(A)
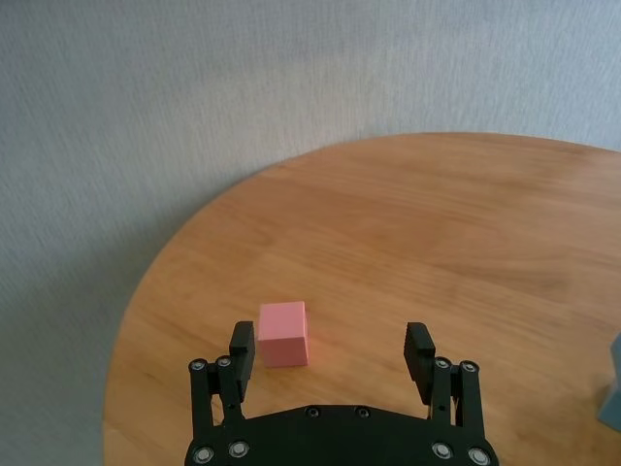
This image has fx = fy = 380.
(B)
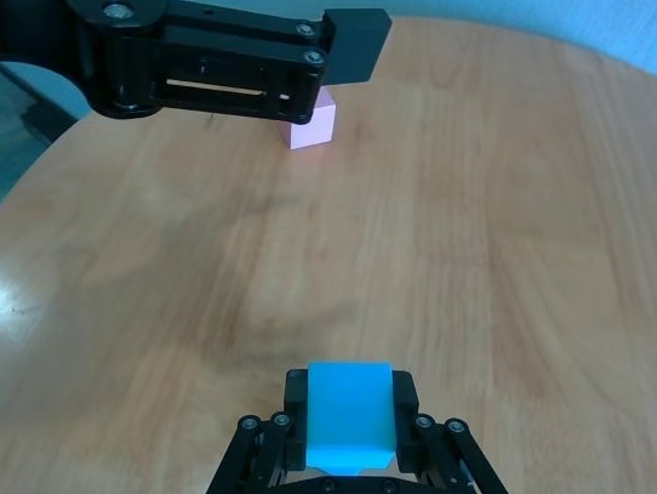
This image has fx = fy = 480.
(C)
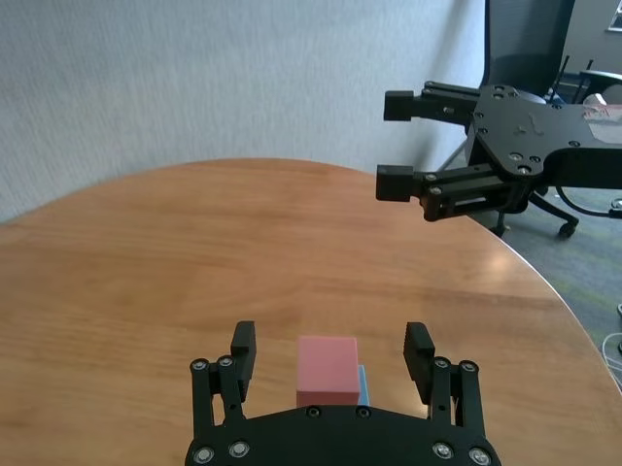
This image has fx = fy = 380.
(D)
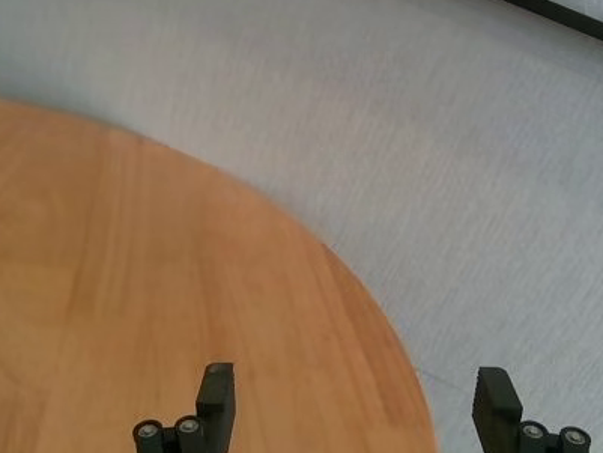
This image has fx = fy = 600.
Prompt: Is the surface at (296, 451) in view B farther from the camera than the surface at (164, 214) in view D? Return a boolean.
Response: false

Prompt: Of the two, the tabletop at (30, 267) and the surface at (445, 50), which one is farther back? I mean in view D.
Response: surface at (445, 50)

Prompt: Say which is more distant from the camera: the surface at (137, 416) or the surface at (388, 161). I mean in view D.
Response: surface at (388, 161)

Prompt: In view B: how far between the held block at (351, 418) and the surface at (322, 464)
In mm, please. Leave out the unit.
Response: 18

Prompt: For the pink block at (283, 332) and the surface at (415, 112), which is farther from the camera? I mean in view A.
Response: surface at (415, 112)

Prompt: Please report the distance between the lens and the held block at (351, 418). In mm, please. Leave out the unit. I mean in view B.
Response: 154

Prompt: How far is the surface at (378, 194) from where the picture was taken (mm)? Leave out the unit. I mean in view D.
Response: 552

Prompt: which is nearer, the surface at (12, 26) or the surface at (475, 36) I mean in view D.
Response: surface at (475, 36)

